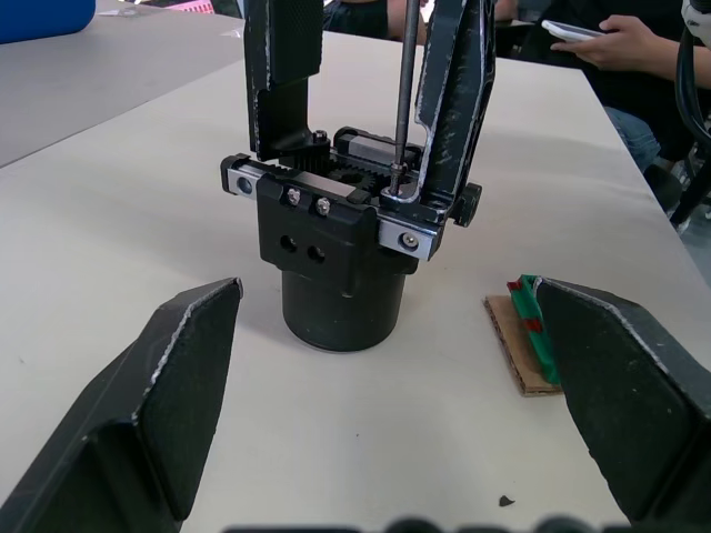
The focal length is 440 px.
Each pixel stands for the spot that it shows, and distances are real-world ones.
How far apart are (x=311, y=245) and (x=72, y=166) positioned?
0.734 feet

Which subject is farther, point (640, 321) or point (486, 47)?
point (486, 47)

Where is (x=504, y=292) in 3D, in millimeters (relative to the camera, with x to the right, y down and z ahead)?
(67, 13, 201)

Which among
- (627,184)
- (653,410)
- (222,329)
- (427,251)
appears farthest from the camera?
(627,184)

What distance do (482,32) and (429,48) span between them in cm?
1.2

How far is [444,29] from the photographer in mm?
98

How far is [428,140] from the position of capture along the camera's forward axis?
0.113 m

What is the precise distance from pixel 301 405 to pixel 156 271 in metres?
0.096

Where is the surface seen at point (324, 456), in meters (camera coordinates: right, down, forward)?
(-0.010, 0.058, 0.133)

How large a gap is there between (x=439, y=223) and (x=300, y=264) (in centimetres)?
4.3

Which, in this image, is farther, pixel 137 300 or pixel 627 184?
pixel 627 184

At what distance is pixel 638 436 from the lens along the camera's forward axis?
2.66 inches

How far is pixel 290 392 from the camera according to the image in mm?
150

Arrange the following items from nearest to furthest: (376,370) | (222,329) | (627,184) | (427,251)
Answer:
(222,329)
(427,251)
(376,370)
(627,184)

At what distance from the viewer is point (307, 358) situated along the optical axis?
0.534 ft

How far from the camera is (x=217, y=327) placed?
0.086m

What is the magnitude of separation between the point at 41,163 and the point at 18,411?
193 millimetres

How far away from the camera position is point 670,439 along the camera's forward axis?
6.1 cm

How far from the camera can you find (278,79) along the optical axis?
127 millimetres

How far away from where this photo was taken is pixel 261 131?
0.452 ft

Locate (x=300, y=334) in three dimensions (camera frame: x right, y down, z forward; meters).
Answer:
(-0.021, 0.026, 0.165)

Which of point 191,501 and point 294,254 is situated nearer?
point 191,501

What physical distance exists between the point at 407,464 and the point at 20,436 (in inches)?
4.59
